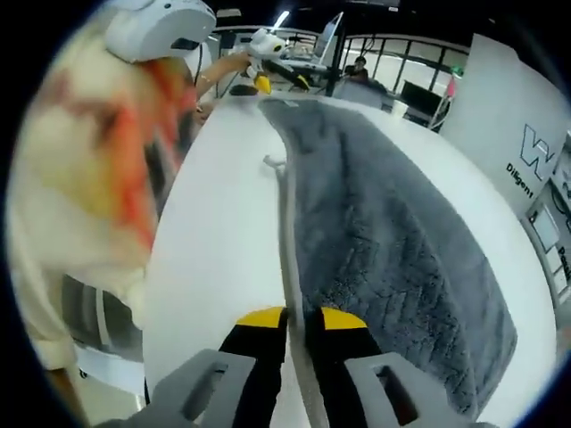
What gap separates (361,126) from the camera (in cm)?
41.2

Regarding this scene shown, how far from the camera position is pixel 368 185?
229 mm

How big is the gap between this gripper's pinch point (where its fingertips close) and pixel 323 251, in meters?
0.042

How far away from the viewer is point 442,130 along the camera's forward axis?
6.203ft

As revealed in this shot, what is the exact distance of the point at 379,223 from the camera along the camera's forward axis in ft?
0.604

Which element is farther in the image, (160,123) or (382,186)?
(382,186)

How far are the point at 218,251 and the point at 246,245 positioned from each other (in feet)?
0.079

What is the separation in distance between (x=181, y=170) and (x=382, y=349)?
0.278 meters

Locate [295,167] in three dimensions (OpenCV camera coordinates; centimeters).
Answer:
(0.1, -6.8, 22.7)

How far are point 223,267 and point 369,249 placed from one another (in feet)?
0.408

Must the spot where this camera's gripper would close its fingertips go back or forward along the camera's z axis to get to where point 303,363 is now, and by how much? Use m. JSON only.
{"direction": "back", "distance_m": 0.035}

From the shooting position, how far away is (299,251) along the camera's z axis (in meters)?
0.149

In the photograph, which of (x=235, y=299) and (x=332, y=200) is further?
(x=332, y=200)

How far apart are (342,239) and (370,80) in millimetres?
3033

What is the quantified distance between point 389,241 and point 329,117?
0.364 m

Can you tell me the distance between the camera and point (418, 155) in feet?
1.251

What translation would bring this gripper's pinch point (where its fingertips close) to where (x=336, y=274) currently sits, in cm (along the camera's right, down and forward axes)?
(2.1, -1.5, 1.1)

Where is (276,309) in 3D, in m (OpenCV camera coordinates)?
(-0.012, 0.054, 0.107)

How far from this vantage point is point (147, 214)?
13.1cm

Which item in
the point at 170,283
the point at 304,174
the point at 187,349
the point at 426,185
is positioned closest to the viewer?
the point at 187,349

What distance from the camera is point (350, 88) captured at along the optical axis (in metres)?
2.096

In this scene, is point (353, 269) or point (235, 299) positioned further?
point (353, 269)

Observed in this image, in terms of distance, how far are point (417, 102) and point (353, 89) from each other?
5.420 feet

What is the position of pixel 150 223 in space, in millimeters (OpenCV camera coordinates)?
(-130, 1, 135)

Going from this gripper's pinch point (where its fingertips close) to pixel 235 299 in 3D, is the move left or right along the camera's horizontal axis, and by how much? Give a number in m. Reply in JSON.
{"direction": "left", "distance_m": 0.052}

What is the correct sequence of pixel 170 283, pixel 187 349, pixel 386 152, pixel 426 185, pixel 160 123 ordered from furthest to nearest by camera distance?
pixel 386 152
pixel 426 185
pixel 160 123
pixel 170 283
pixel 187 349

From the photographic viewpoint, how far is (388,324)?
0.376 feet
